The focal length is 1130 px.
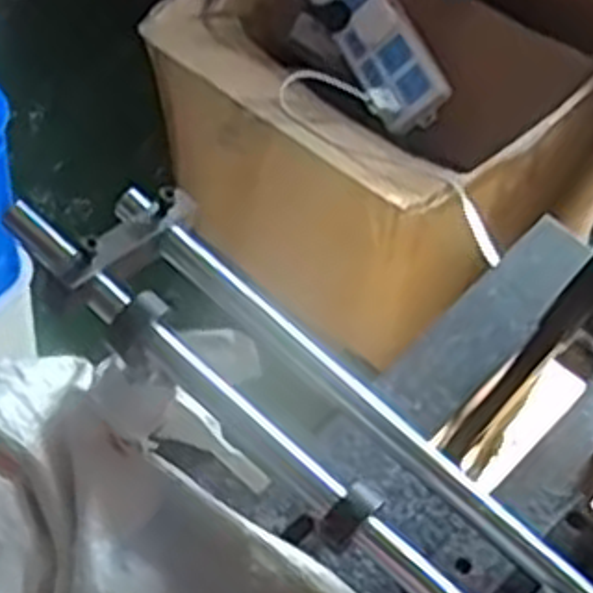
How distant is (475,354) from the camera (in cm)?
69.3

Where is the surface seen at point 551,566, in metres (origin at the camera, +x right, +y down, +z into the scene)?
(0.116, 0.123, 0.518)

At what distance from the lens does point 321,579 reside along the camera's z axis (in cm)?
57.7

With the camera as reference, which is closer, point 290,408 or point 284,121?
point 290,408

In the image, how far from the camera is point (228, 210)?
1300 mm

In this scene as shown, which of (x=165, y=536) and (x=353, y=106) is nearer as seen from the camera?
(x=165, y=536)

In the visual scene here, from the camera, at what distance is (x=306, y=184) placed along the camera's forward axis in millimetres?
1232

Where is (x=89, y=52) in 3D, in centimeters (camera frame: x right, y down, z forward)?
(-28.6, -33.1, 158.6)

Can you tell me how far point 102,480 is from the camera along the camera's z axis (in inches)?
24.08

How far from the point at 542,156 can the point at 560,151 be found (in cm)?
2.8

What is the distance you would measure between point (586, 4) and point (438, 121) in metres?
0.19

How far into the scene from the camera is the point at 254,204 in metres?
1.28

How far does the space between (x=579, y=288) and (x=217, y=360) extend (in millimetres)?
182

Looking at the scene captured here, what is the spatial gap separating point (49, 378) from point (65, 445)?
0.225ft

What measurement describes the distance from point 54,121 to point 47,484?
99.7 centimetres

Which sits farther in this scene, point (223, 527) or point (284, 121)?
point (284, 121)

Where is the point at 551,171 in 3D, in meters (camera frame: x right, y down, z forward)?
(0.266, -0.128, 1.263)

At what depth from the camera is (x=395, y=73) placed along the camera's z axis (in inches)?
53.71

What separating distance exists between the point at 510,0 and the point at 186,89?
373 mm

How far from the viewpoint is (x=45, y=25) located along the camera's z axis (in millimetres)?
1637

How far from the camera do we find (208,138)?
51.25 inches
